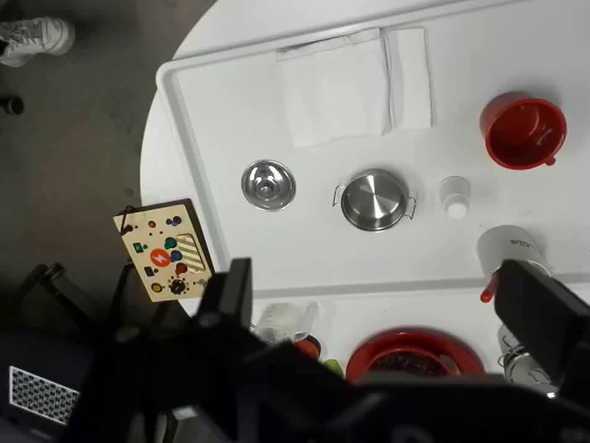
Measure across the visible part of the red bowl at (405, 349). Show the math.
Physical size ≈ 22.3 cm
Edges: (351, 355), (472, 349)
Size in the image = √((472 − 351)² + (355 − 349)²) = 121 px
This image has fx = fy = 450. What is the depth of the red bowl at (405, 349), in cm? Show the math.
Distance from the camera = focal length × physical size / size in the image = 450 × 22.3 / 121 = 82.9 cm
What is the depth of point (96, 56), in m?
1.46
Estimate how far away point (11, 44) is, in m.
1.19
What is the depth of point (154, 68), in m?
1.46
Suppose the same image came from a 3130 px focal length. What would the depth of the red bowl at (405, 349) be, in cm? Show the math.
Distance from the camera = focal length × physical size / size in the image = 3130 × 22.3 / 121 = 576.9 cm
